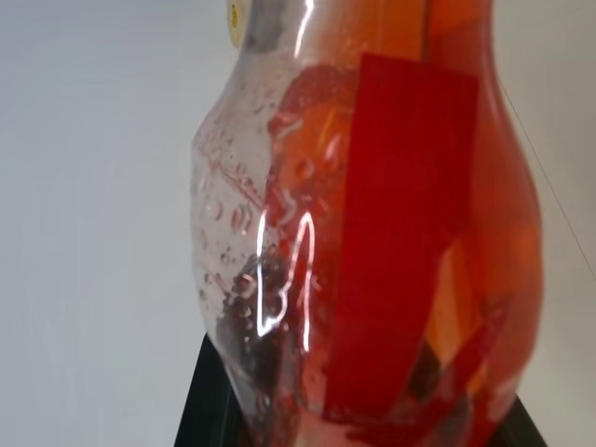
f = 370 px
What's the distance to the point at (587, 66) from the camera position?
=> 21.5 cm
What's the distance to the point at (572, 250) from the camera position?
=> 24.3 cm
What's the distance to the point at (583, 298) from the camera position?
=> 24.2 cm
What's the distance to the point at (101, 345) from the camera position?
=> 46.2 cm
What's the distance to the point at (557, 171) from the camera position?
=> 24.1 cm
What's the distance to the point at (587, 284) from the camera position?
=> 23.9 cm
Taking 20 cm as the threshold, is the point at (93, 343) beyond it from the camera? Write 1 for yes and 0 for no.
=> 1
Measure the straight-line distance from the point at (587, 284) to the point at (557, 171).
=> 7.7 cm
